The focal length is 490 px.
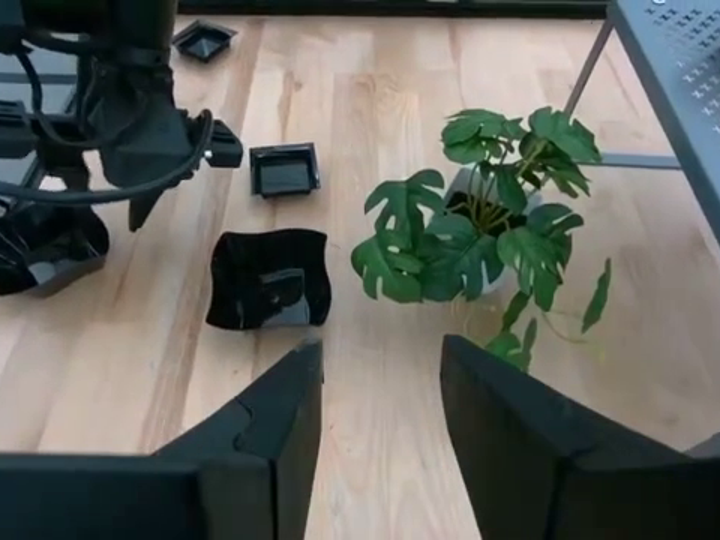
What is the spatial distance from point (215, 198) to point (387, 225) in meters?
0.191

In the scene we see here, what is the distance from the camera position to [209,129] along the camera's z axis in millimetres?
336

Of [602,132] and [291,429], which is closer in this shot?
[291,429]

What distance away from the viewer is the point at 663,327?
38.8 centimetres

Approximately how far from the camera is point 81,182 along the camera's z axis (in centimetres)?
33.3

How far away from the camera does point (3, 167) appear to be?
458 millimetres

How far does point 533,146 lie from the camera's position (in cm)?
31.4

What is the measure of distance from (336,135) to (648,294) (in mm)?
316

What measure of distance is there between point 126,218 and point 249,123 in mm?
163

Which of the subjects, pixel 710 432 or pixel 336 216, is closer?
pixel 710 432

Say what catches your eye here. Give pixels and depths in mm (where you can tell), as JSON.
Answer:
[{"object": "plant", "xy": [494, 225]}, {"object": "wavy-edged plate", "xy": [272, 278], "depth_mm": 371}, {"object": "square plate", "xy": [285, 168], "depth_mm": 460}]

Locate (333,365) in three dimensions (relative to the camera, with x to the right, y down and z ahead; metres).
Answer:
(-0.020, 0.070, 0.355)

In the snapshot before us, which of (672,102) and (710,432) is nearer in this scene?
(672,102)

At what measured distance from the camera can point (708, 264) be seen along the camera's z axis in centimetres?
42.5

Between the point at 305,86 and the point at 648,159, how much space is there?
1.197 ft

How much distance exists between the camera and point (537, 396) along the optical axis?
7.7 cm

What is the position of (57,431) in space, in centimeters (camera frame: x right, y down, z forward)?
(-20.8, 11.1, 31.8)

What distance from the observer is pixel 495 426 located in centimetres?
7.8
